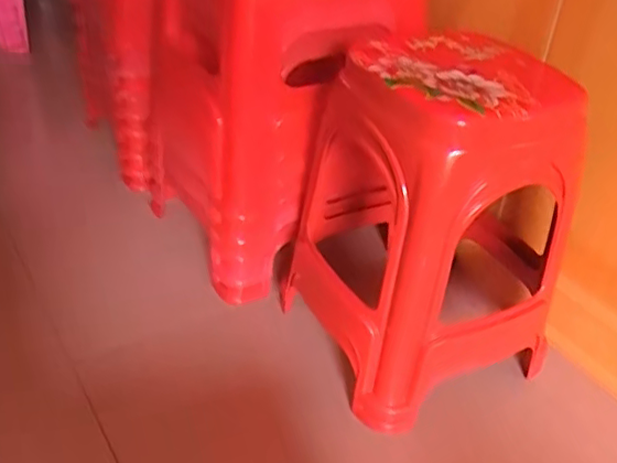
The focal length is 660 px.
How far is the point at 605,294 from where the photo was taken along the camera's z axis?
3.162 ft

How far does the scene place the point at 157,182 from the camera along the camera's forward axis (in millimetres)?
1247

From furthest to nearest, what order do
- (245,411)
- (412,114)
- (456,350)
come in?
1. (245,411)
2. (456,350)
3. (412,114)

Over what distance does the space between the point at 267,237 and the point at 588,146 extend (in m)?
0.492

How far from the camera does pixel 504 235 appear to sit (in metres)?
1.138

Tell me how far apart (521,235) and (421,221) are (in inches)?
16.18

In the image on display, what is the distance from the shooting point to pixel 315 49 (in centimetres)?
100.4

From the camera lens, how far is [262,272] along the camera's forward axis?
108.2 centimetres

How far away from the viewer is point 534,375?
3.315ft

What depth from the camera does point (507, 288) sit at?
1.173 meters

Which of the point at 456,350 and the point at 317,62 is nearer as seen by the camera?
the point at 456,350

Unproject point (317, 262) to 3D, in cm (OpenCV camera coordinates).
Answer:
(1.5, 5.0, 104.9)

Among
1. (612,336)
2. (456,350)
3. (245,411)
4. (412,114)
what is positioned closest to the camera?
(412,114)

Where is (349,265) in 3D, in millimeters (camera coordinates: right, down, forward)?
(89, 73, 1426)

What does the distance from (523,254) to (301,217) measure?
1.324ft

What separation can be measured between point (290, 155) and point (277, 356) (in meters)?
0.336

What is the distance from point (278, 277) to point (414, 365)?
1.005 ft

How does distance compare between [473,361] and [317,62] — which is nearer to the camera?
[473,361]

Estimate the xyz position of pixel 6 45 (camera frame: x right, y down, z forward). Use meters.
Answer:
(-0.938, -0.577, 2.115)

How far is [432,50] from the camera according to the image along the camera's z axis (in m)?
0.914

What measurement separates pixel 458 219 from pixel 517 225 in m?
0.373

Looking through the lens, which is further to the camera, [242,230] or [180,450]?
[180,450]

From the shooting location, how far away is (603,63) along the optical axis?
84.3cm
